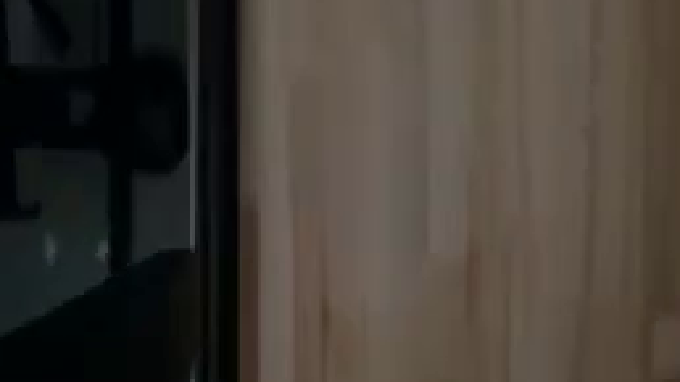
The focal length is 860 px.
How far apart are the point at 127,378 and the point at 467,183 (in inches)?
14.57

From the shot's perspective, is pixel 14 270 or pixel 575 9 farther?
pixel 14 270

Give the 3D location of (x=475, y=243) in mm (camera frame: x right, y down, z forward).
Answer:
(71, 27, 443)

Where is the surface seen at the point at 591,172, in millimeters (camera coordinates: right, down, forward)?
(121, -9, 406)

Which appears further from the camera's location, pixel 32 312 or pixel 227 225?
pixel 32 312

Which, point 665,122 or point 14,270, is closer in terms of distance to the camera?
point 665,122

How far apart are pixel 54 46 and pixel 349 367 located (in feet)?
5.470

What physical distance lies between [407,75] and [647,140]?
13.5cm

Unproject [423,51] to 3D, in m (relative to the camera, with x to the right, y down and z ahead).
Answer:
(0.045, -0.076, 0.457)

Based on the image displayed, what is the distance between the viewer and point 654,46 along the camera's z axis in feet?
1.268

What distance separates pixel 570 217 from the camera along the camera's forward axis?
41.3cm

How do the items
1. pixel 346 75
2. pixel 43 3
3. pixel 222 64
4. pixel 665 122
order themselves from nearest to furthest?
pixel 665 122
pixel 346 75
pixel 222 64
pixel 43 3

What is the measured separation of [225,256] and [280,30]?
0.143m

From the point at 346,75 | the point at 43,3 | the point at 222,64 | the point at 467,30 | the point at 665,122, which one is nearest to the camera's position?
the point at 665,122

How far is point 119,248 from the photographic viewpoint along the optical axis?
187.7 centimetres

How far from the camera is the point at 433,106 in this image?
45.4 centimetres

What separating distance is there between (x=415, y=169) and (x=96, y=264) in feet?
5.168

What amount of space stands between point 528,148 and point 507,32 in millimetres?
60

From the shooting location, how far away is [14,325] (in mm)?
2094

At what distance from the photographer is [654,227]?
1.281 ft

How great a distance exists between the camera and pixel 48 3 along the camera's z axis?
197.9 centimetres

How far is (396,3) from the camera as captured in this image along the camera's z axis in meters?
0.465

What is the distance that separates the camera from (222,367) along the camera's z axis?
1.766 feet
